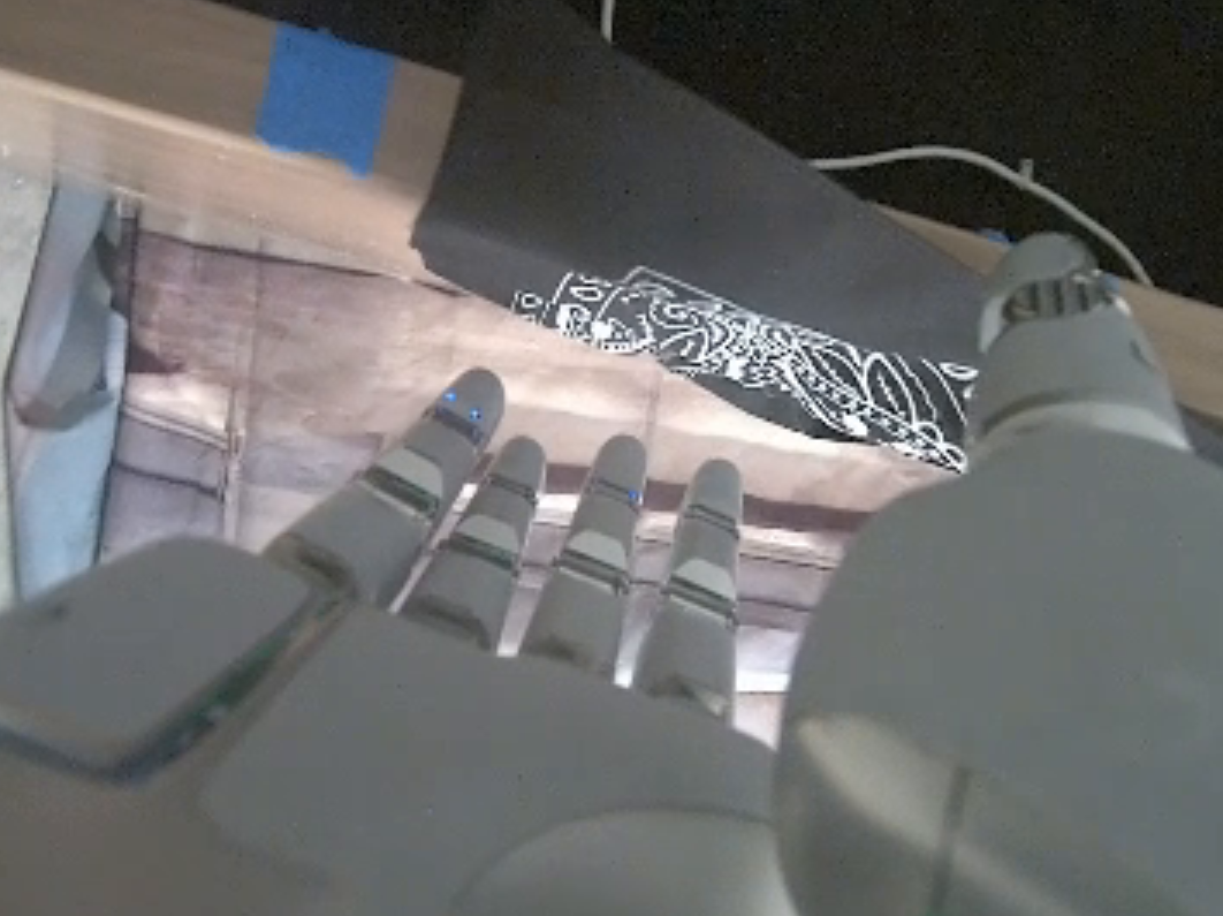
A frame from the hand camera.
> What's the camera depth reading for the blue tape square? Round it.
0.16 m
